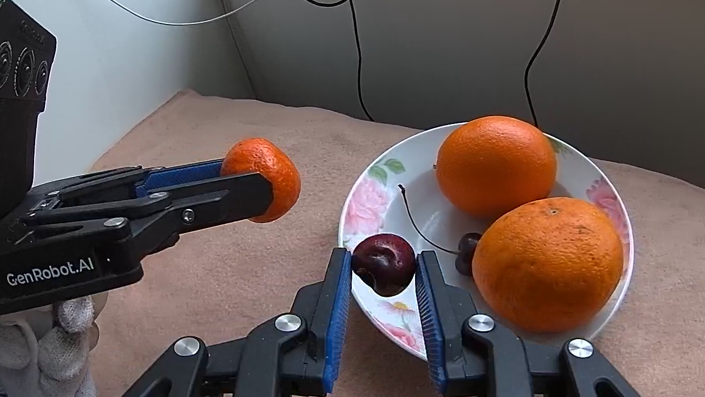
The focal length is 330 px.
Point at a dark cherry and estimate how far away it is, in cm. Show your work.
Pixel: (384, 264)
Edges: (362, 241), (409, 283)
Apparent size = sqrt((409 - 362)^2 + (283 - 241)^2) = 63 px
Actual size: about 2.3 cm
Distance from the camera = focal length * actual size / apparent size = 330 * 2.3 / 63 = 12.0 cm
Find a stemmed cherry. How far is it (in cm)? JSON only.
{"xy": [465, 252], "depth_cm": 17.9}
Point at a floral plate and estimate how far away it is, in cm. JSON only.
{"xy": [361, 207], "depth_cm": 20.7}
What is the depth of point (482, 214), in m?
0.191
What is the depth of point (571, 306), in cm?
11.2
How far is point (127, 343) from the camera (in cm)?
17.1
